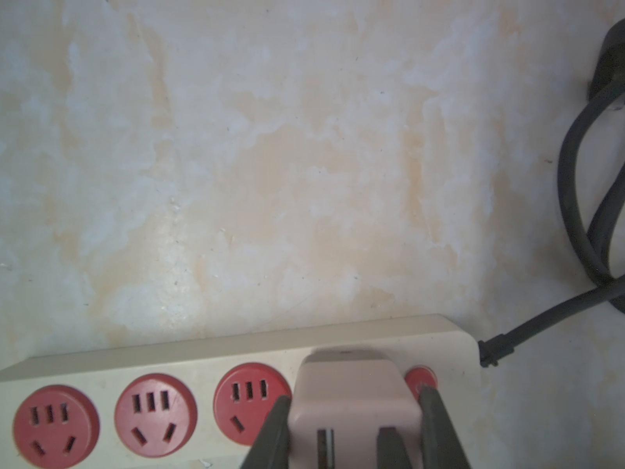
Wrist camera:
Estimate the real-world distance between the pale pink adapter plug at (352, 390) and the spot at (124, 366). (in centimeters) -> That's roughly 11.2cm.
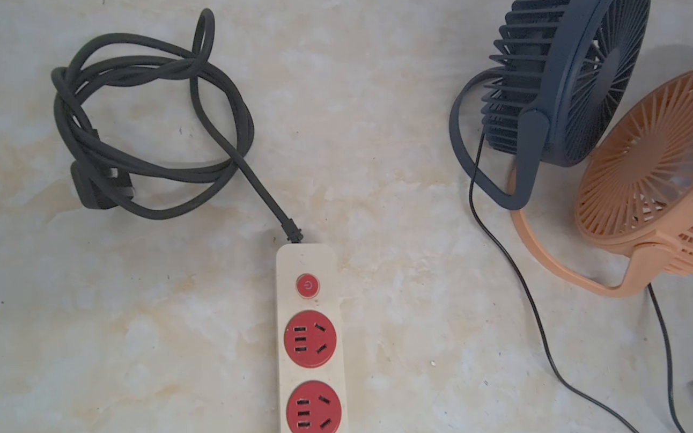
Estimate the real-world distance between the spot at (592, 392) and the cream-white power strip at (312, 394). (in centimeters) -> That's roughly 23.6cm.
